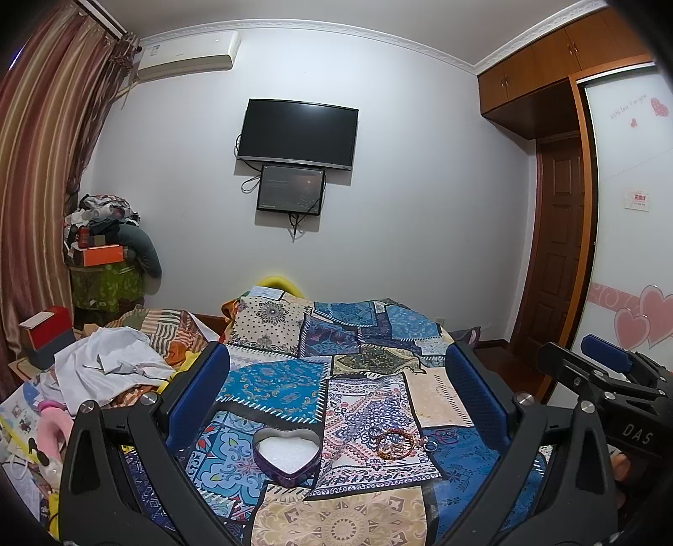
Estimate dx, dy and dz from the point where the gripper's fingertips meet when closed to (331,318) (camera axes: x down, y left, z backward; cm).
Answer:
(14.3, 2.3, -83.0)

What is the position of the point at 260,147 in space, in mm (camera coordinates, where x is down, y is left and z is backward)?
(-767, 480, -1425)

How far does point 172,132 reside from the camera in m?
1.365

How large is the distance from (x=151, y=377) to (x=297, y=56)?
2053mm

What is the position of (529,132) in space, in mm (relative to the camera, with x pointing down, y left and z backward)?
(-1242, -1716, -1580)

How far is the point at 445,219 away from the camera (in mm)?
1751

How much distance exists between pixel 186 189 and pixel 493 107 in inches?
93.07

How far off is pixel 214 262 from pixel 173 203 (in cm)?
51.7

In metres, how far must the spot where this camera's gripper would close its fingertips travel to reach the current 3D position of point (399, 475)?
0.251

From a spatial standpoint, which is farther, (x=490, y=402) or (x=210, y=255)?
(x=210, y=255)

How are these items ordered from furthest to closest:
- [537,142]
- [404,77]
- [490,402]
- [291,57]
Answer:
[537,142]
[404,77]
[291,57]
[490,402]

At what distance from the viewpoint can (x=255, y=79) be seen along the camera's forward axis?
1.380 metres

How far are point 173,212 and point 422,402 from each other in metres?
1.779

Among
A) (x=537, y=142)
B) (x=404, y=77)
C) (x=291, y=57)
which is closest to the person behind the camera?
(x=291, y=57)

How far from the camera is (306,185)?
4.950 ft

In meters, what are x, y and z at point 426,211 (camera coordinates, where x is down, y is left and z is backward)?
(-0.419, -0.630, -1.720)

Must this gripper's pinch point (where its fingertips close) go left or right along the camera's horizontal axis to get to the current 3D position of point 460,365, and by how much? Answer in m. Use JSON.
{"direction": "right", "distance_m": 0.051}

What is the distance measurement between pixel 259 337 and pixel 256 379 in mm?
284

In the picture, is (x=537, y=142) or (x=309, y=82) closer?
(x=309, y=82)

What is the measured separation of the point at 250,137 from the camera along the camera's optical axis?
1405mm

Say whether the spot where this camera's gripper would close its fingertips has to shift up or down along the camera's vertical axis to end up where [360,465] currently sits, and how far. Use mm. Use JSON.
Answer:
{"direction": "down", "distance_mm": 220}

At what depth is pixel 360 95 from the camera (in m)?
1.503

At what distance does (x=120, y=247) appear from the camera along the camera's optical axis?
3.667ft

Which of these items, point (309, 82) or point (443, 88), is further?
point (443, 88)

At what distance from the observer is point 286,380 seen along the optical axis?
0.505 metres

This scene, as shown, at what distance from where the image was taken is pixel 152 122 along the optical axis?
1.313m

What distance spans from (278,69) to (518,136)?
213.7 centimetres
